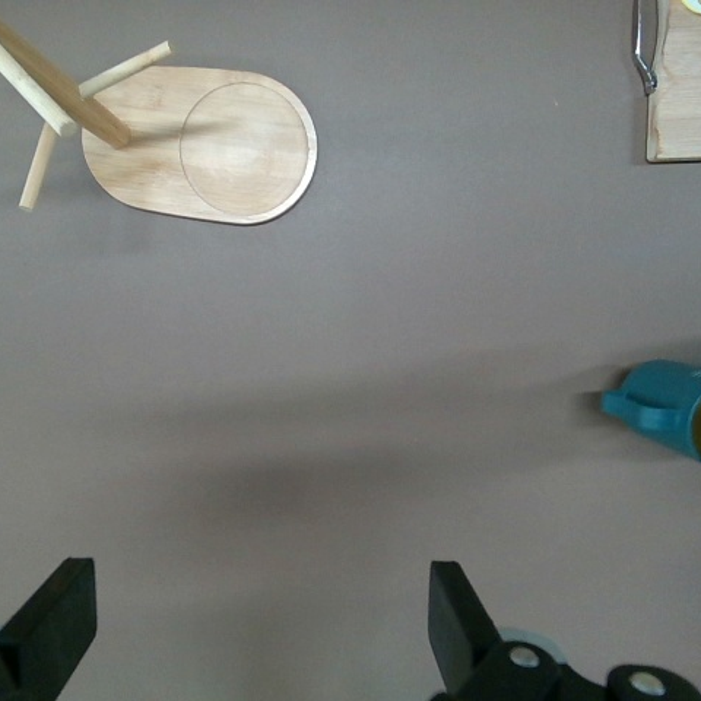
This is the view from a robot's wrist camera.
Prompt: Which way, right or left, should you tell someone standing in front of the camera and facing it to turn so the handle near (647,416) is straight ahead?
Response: Left.

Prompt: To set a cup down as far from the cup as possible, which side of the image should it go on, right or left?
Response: Left.

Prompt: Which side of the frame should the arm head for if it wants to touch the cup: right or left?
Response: Right.

